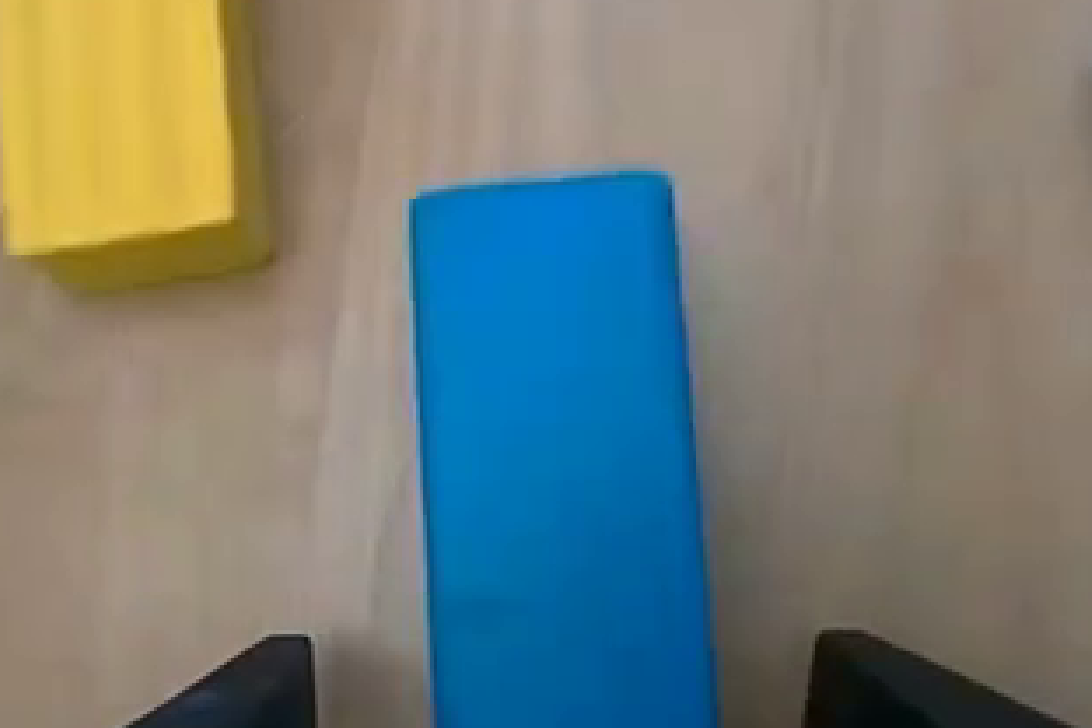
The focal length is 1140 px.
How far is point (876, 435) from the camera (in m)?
0.109
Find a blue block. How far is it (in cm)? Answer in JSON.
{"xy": [572, 663], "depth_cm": 9.6}
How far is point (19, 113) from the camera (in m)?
0.108
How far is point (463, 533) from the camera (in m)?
0.098
